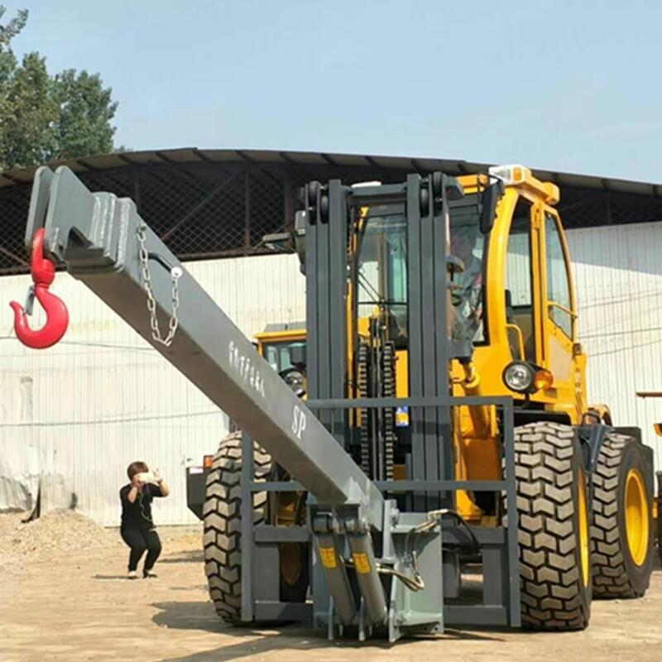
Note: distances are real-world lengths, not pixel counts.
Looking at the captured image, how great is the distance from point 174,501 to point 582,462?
1545 cm

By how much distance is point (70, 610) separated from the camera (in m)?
10.3

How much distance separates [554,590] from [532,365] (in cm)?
155

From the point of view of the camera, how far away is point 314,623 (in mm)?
7461

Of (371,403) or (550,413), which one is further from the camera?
(550,413)

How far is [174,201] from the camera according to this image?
76.2ft

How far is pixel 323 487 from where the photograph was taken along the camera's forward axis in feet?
21.0

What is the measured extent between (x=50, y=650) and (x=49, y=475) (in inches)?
647

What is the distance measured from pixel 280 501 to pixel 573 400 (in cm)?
294

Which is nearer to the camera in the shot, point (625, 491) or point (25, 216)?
point (625, 491)

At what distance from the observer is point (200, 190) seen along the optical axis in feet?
75.5

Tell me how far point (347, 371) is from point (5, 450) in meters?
17.4

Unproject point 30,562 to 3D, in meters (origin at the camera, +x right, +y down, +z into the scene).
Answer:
(-4.30, 3.31, 17.38)

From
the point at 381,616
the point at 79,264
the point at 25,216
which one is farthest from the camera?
the point at 25,216

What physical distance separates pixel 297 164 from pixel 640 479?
1305 cm

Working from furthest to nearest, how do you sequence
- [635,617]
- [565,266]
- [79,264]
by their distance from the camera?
[565,266] → [635,617] → [79,264]

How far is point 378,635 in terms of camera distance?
737cm

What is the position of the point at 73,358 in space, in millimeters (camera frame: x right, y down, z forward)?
(-5001, 538, 23578)

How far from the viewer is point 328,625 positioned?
7336 mm

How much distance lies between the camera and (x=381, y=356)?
7.86 meters

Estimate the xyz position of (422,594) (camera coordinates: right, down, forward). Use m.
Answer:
(0.55, 1.58, 7.30)

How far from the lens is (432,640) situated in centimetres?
736
